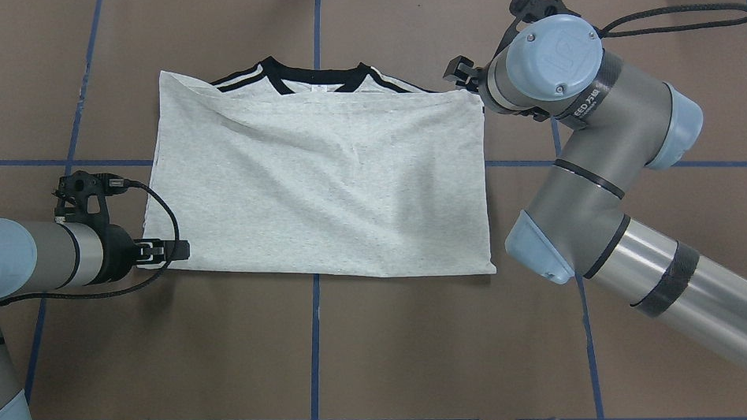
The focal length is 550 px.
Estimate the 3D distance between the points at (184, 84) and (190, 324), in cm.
38.9
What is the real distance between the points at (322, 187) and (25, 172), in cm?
48.1
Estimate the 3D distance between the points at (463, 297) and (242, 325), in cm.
33.0
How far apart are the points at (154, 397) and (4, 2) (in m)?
0.783
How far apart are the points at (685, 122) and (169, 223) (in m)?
0.671
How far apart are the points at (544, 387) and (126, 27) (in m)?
0.907
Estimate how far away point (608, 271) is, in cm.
53.8
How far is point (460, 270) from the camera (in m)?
0.822
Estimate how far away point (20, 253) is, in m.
0.527
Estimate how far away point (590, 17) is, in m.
1.014
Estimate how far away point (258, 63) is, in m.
0.962
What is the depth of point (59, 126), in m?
0.921
